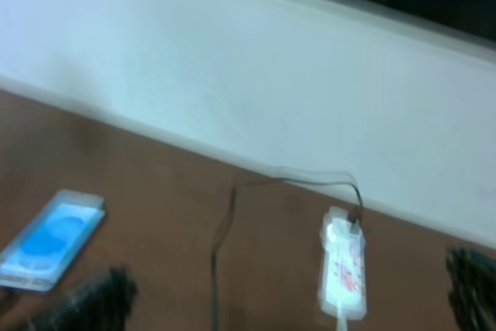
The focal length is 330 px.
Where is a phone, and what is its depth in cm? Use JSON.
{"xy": [28, 266], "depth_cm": 40.8}
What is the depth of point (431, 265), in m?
0.626
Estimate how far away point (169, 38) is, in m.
0.643
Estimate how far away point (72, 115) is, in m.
0.720
